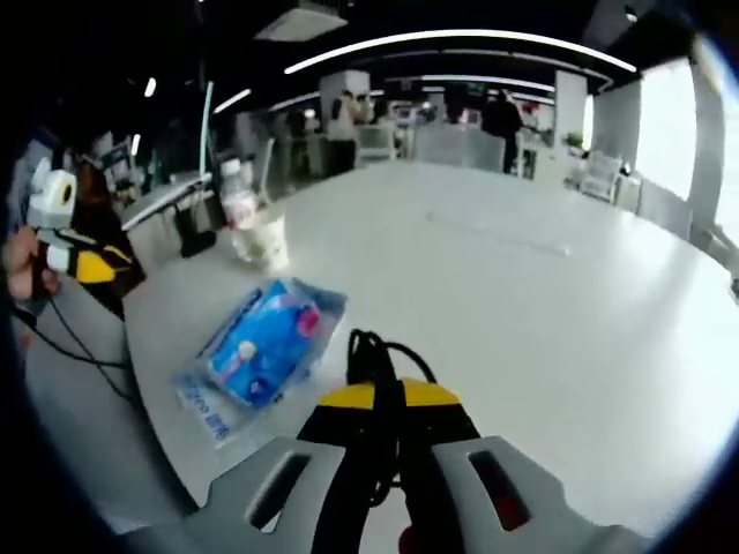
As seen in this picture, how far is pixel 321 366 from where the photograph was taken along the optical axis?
21.9 cm

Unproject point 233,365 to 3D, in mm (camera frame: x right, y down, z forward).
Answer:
(-141, 91, 190)

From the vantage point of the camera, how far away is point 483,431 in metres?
0.157

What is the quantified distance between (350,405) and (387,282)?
249 mm

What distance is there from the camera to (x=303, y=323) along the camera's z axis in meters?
0.247

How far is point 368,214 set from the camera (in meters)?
0.521

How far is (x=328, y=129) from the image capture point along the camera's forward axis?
289.4 cm

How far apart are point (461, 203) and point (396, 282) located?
1.124 ft

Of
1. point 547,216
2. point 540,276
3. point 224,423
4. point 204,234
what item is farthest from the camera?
point 547,216

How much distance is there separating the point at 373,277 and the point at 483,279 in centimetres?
15.2

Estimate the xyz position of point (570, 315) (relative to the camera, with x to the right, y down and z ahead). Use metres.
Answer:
(0.246, 0.059, 0.245)

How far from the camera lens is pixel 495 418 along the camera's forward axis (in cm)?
16.4

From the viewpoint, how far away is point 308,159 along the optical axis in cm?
377.6

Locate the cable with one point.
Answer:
(372,352)

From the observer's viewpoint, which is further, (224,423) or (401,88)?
(401,88)

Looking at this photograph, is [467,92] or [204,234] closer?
[204,234]

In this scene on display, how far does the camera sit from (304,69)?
122.64 inches

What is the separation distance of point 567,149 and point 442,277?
3557mm
